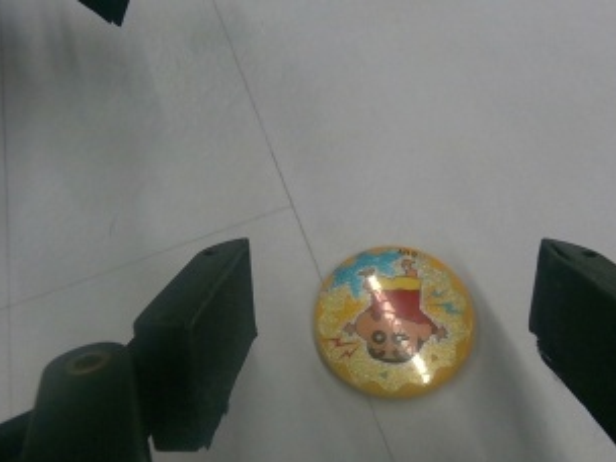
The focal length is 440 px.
Verify: width of the round yellow glittery badge > 2 centimeters?
Answer:
Yes.
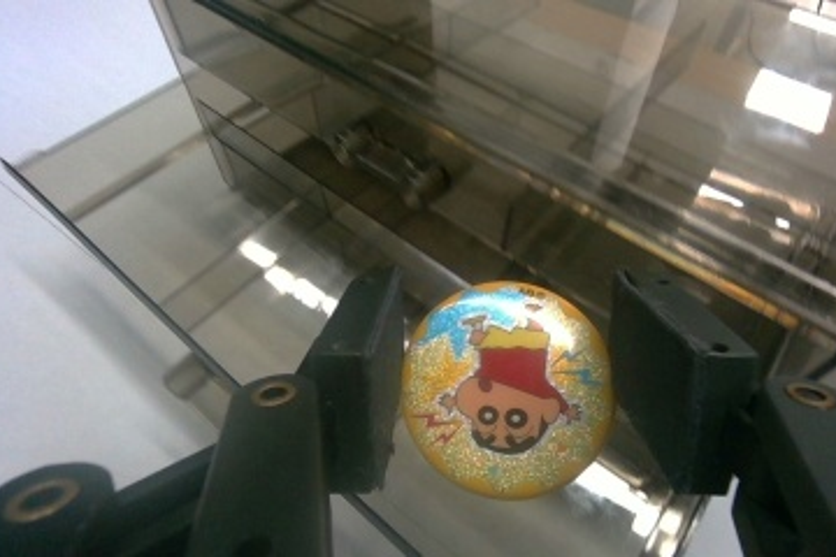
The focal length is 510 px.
Verify: width of the round glittery yellow badge > 1.8 centimeters?
Answer:
Yes.
